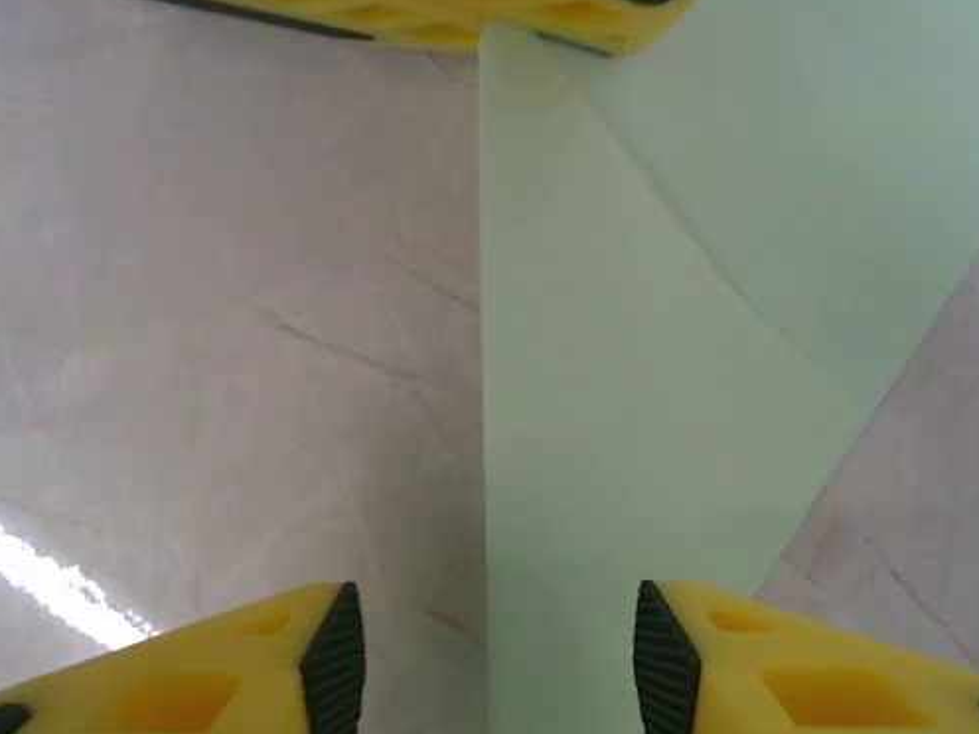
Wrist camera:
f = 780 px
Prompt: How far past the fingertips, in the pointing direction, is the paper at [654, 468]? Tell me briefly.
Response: Looks like 34 millimetres.

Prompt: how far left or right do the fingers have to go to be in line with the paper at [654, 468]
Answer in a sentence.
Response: My estimate is 25 millimetres to the right.

